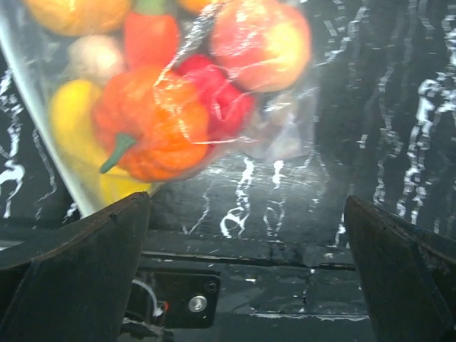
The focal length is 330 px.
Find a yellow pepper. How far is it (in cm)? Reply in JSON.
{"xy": [112, 186], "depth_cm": 25.5}
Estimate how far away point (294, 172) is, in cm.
36.3
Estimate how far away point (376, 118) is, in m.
0.370
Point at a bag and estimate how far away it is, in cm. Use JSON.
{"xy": [161, 62], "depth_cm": 22.2}
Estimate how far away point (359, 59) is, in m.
0.349
